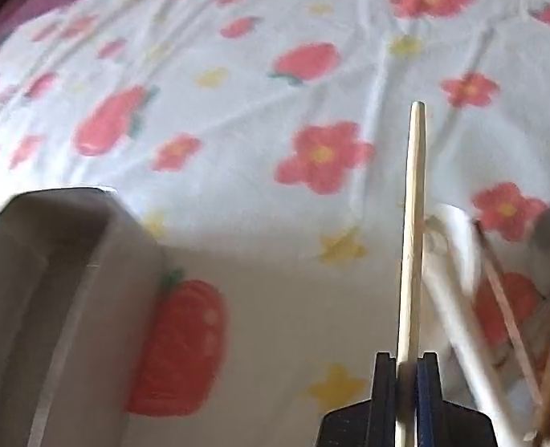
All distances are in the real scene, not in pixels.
How far would I have to move to get from the spot at x=42, y=98 to the spot at x=235, y=136 in a straight line? Reply in plain English. Answer: About 30.4 cm.
How far would I have to move to get from the spot at x=134, y=397 to the spot at x=542, y=107 in a straight line? Reply in plain English. Answer: About 27.6 cm.
How far would I have to move to get from the spot at x=438, y=54 to the spot at x=217, y=188 in a straight line? Reply in plain English. Answer: About 17.0 cm.
If you measured from the camera, would the spot at x=42, y=98 or the spot at x=144, y=408 be closer? Reply in plain English. Answer: The closer one is the spot at x=144, y=408.
How far away does the spot at x=134, y=397 sit from the point where this was shot? Reply in plain English. Answer: Roughly 23.7 cm.
Nearer to camera: the spot at x=235, y=136, or the spot at x=542, y=107? Reply in plain English. Answer: The nearer one is the spot at x=542, y=107.
What's the z-distance of the spot at x=438, y=54 from the camera? Reply in plain English. Answer: Roughly 30.7 cm from the viewpoint.
From this vantage point, how far off is the spot at x=217, y=188? Reply in plain English. Answer: It's roughly 30.1 cm from the lens.
